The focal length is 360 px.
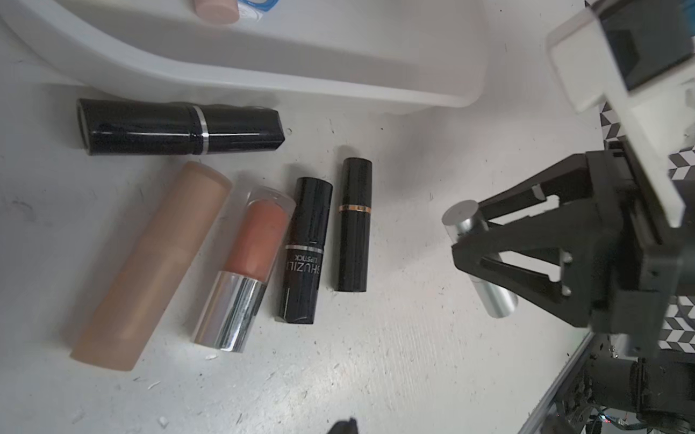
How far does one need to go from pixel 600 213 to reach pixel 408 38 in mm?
215

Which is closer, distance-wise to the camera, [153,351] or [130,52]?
[130,52]

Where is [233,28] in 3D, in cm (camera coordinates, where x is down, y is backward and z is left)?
(-9.7, -21.9, 5.8)

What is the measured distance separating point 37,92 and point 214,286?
0.319ft

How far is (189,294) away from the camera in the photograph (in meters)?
0.197

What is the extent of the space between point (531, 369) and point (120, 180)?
402mm

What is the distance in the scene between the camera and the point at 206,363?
19.8cm

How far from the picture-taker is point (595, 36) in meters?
0.118

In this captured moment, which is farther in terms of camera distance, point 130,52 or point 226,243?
point 226,243

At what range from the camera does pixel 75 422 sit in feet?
0.559

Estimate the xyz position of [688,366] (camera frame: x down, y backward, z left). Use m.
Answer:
(0.159, -0.329, -0.381)

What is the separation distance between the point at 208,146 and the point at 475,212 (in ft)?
0.473

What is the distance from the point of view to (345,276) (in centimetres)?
23.3

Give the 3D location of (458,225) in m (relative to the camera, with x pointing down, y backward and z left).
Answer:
(0.005, -0.206, -0.068)

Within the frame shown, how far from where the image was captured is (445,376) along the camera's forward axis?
296mm

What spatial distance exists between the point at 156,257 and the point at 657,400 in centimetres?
49.3

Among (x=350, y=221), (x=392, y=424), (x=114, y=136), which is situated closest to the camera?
(x=114, y=136)

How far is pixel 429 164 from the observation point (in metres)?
0.304

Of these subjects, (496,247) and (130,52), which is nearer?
(130,52)

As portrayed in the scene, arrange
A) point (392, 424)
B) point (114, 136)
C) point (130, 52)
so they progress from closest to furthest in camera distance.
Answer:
point (130, 52) < point (114, 136) < point (392, 424)

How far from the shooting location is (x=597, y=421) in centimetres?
43.1

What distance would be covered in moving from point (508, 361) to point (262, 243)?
28.9cm

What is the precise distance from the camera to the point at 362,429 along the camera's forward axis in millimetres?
245
